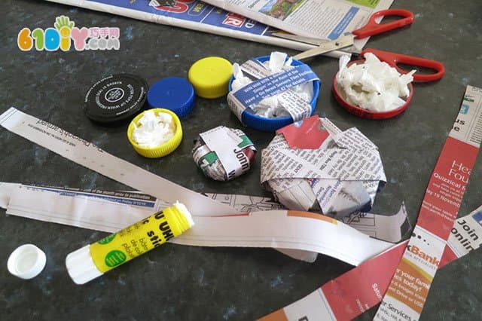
Set the gripper width for the plastic cap near column 276, row 121: how wide is it? Report lengths in cm.
Answer:
6.4 centimeters
need width of the yellow glue stick near column 127, row 243
Report lengths in cm.
Answer:
2.0 centimeters
Of the yellow glue stick near column 127, row 243 and the scissors, which one is farther from the camera?
Answer:
the scissors
How far is the paper ball wrapped in newsprint near column 322, row 169 from me, looking through this camera? Report lengths in cm.
Answer:
37.1 centimeters
Estimate the distance between the camera and the plastic cap near column 276, row 121. Report lengths in cm.
Answer:
40.8 centimeters
What would the paper ball wrapped in newsprint near column 322, row 169 measure tip to tip? Report lengths in cm.
Answer:
8.5 centimeters
